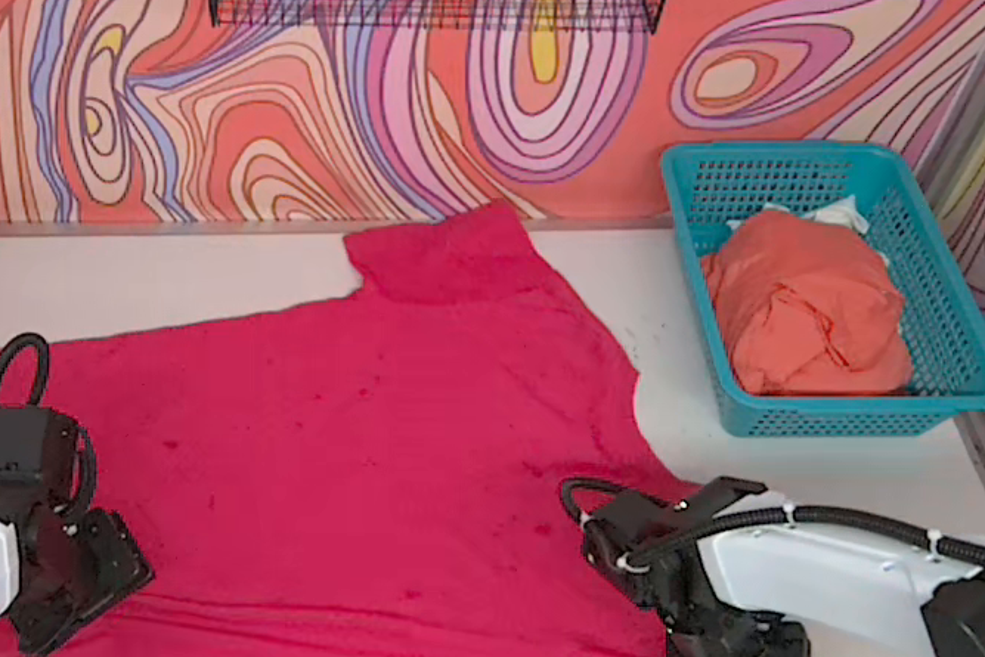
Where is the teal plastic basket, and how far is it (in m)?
(705, 192), 1.207 m
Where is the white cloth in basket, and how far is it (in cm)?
(851, 222), 120.3 cm
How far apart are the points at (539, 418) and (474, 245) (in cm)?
25.0
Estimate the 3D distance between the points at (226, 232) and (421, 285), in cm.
25.5
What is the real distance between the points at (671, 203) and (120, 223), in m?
0.622
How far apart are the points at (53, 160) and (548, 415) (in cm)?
61.1
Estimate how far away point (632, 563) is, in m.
0.697
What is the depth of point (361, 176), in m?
1.243
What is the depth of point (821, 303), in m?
1.070
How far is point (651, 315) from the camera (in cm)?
117.0
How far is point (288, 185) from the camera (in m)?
1.245
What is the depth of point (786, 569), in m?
0.613
